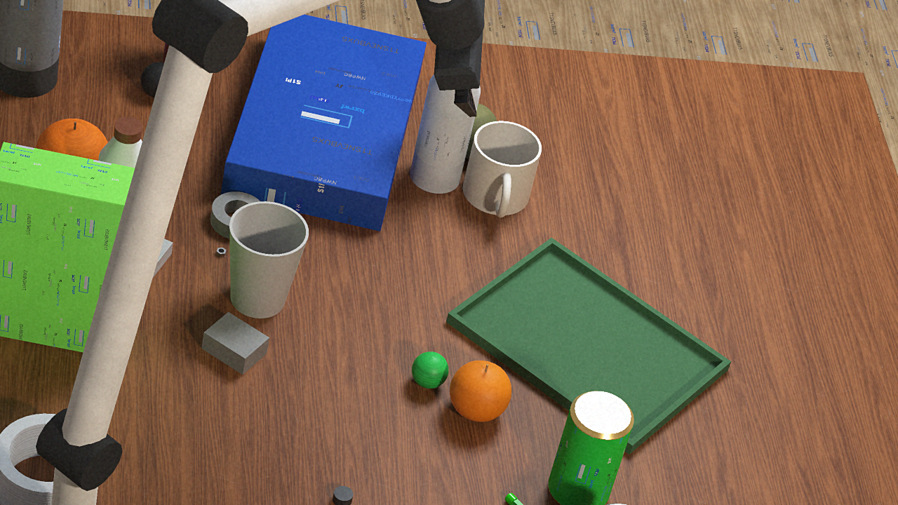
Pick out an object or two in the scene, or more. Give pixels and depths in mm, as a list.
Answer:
- block (235,343): 2560 mm
- cap (342,496): 2449 mm

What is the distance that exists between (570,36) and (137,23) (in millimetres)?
1307

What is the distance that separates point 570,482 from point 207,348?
1.369ft

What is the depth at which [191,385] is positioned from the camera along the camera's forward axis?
2539mm

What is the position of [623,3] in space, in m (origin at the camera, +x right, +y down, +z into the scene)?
(0.305, -0.435, 4.213)

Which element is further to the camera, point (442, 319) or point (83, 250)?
point (442, 319)

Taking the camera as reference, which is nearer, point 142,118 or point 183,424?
point 183,424

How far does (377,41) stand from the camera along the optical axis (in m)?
2.928

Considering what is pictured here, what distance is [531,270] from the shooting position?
2.753m

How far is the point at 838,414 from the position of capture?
8.771 ft

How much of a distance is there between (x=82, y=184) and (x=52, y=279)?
12.4 centimetres

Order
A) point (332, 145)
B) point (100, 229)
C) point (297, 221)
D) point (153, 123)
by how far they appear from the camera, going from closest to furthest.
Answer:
point (153, 123)
point (100, 229)
point (297, 221)
point (332, 145)

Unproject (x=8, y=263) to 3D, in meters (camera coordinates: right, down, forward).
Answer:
(-0.452, 0.011, 2.469)

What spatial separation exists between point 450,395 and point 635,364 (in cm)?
23.5

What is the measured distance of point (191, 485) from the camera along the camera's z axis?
2.441m

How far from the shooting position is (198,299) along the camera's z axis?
8.639 ft

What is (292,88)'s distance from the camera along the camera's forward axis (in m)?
2.837

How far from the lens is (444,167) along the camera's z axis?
279.9cm
